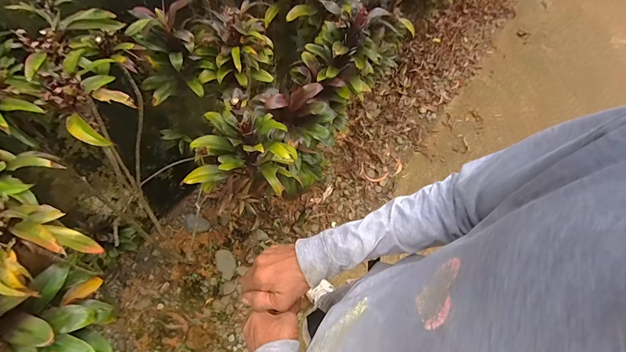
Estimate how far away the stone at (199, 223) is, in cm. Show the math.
Edge pixels: (185, 219), (208, 229)
Actual size ≈ 10.8 cm
Size in the image = √((208 - 185)² + (229 - 219)²) = 25 px
Focal length ≈ 310 px
Distance from the camera = focal length · actual size / size in the image = 310 · 10.8 / 25 = 133.9 cm
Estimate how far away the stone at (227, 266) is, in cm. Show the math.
Edge pixels: (221, 249), (231, 279)
Actual size ≈ 13.0 cm
Size in the image = √((231 - 221)² + (279 - 249)²) = 32 px
Distance from the camera = focal length · actual size / size in the image = 310 · 13.0 / 32 = 125.9 cm
